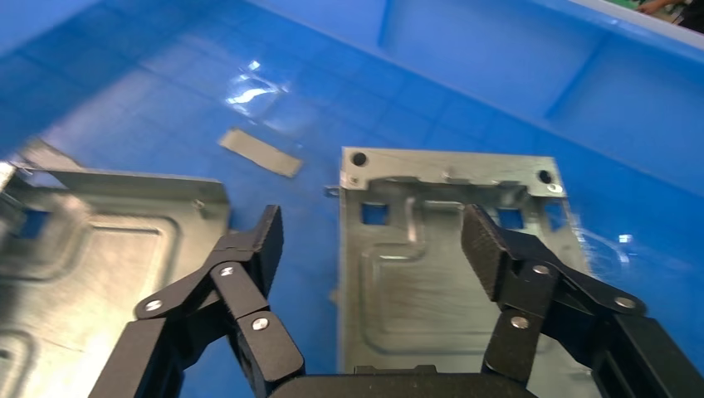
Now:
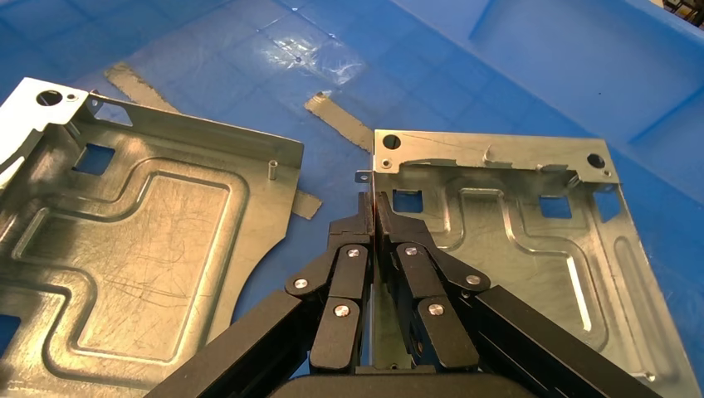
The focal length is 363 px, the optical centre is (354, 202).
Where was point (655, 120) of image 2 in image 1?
[557, 93]
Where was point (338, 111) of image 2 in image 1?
[253, 142]
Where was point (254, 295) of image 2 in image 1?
hidden
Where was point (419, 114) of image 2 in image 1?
[334, 128]
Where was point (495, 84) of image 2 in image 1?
[408, 84]
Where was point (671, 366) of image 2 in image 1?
hidden
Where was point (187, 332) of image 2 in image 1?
hidden
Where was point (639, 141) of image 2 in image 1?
[550, 114]
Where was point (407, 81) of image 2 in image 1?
[320, 99]
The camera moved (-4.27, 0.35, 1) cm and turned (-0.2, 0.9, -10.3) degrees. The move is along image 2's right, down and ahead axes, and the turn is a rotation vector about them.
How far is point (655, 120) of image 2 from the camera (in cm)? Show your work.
Match in image 1: (557, 93)
Lens distortion: small
With the camera's turn undone = (557, 93) rotated by (0.2, -0.9, 10.3) degrees = (566, 130)
Shift in x = 566 - 655 = -89 px
Pixels from centre = 566 - 354 = 212 px
Depth = (focal length * move right - pixels from centre * move ahead) / shift = (363 * (-4.27) - 212 * 1) / (-89) = (-1550.01 - 212) / (-89) = -1762.01 / (-89) = 19.8 cm
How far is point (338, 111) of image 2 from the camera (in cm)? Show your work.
Match in image 1: (253, 142)
Lens distortion: small
With the camera's turn undone = (253, 142) rotated by (0.2, -0.9, 10.3) degrees = (259, 123)
Shift in x = 259 - 338 = -79 px
Pixels from centre = 259 - 354 = -95 px
Depth = (focal length * move right - pixels from centre * move ahead) / shift = (363 * (-4.27) - (-95) * 1) / (-79) = (-1550.01 - (-95)) / (-79) = -1455.01 / (-79) = 18.4 cm
